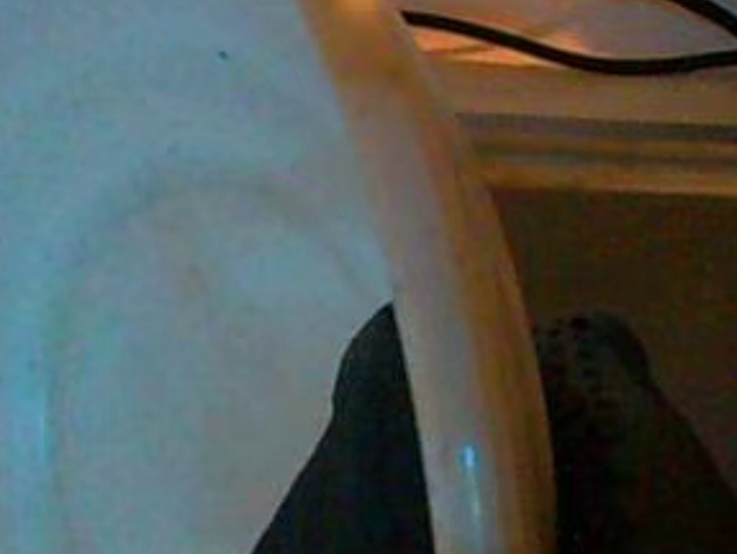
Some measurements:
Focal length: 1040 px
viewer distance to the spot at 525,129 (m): 0.370
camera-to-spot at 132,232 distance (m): 0.136
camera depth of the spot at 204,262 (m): 0.130
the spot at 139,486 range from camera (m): 0.142
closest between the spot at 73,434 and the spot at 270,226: spot at 270,226
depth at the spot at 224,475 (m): 0.133
